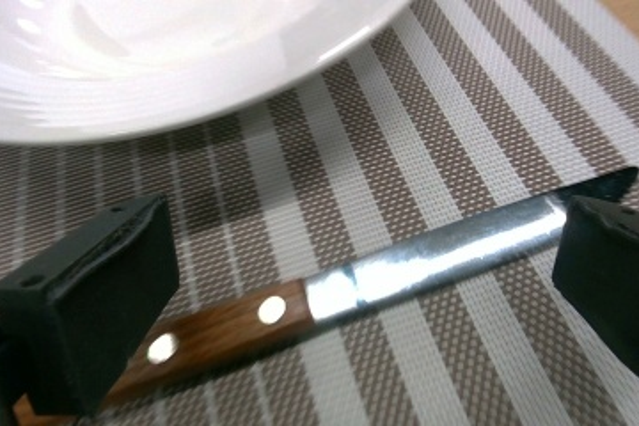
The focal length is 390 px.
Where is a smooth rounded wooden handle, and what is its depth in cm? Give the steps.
Location: (217, 336)
Edge pixels: (193, 314), (212, 367)
Apparent size = √((212 - 193)² + (367 - 314)²) = 56 px
Physical size ≈ 1.4 cm
Distance = focal length · physical size / apparent size = 390 · 1.4 / 56 = 9.8 cm
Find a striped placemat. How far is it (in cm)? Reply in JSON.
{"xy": [504, 98], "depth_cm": 13.5}
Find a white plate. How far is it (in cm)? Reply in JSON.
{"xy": [91, 70], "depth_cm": 14.3}
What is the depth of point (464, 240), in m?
0.111
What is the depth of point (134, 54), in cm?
14.7
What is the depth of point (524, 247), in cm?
10.9
